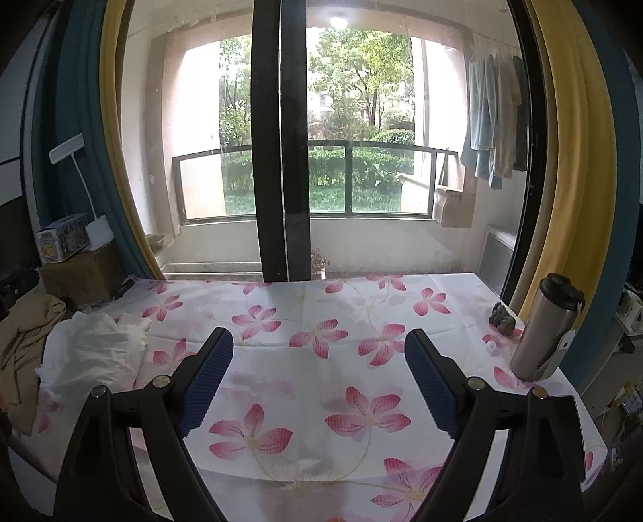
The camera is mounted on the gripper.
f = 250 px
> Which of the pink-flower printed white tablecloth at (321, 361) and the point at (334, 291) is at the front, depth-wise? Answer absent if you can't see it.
The pink-flower printed white tablecloth at (321, 361)
